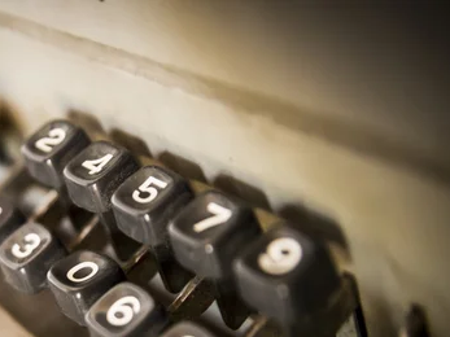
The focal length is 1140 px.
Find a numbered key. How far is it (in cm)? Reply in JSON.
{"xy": [153, 217], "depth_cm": 17.8}
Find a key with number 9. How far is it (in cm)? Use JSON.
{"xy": [287, 275], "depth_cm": 15.7}
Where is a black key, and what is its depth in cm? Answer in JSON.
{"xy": [215, 246], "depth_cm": 16.6}
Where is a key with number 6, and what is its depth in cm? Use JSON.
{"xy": [125, 324], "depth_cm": 17.5}
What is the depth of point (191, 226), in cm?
17.0
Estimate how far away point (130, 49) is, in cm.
18.4
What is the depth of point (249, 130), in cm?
16.9
